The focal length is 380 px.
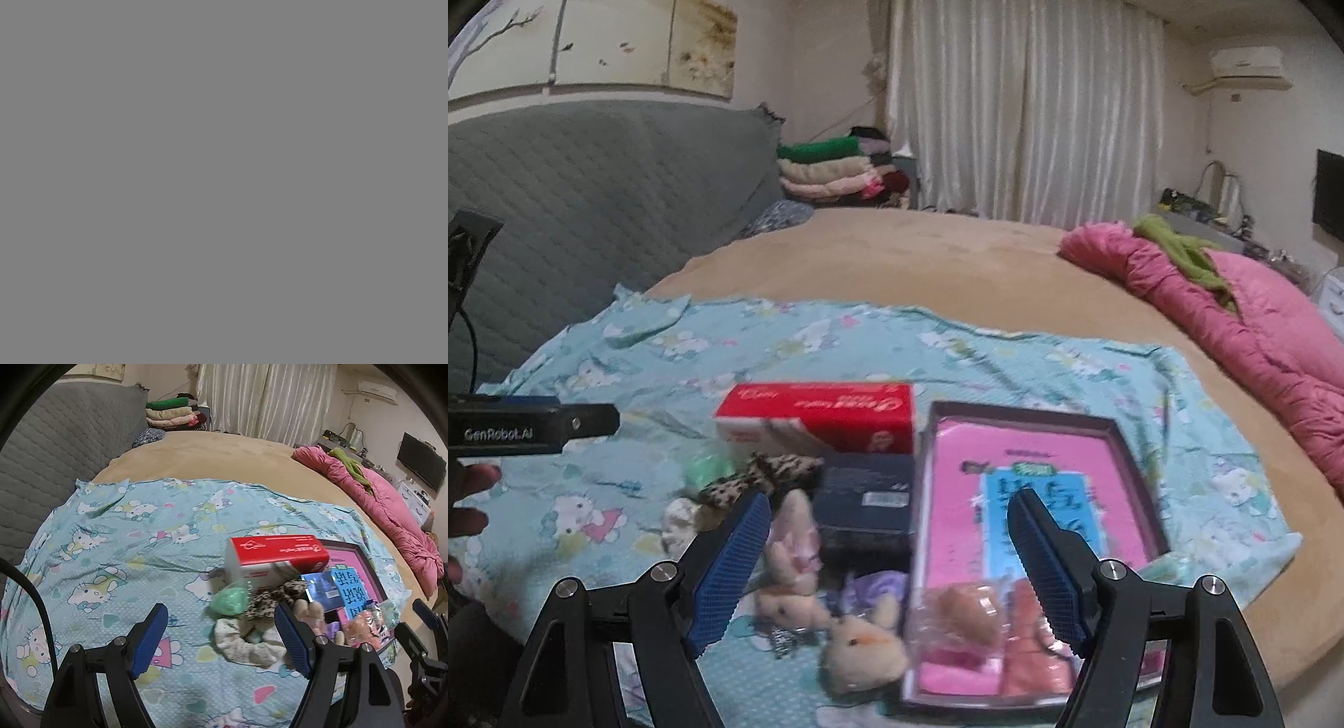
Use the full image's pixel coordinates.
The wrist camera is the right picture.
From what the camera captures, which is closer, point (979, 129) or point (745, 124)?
point (745, 124)

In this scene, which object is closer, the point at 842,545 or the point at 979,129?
the point at 842,545

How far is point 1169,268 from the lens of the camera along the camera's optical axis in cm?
80.4

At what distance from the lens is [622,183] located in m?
0.701

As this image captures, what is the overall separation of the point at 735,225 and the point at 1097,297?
1267mm

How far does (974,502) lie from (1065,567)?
0.858 feet

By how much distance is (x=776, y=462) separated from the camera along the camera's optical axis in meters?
0.257

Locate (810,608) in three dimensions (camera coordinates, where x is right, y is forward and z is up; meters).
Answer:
(-0.056, 0.204, -0.158)

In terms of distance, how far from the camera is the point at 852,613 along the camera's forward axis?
213mm

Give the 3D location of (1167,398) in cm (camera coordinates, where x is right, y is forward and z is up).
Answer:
(40.6, 45.7, -4.3)

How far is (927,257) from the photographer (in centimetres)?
100.6

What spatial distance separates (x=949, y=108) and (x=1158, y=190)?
72.89 inches

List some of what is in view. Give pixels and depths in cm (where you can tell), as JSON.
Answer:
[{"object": "pink quilt", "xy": [1265, 343]}, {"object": "pink-lined tray", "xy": [1028, 465], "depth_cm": 36.2}]

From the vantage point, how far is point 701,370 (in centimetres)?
50.4

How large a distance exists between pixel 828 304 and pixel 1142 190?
307.7 centimetres

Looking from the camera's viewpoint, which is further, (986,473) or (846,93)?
(846,93)

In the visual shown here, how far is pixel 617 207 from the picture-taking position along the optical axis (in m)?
0.703

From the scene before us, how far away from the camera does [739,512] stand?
0.096 metres
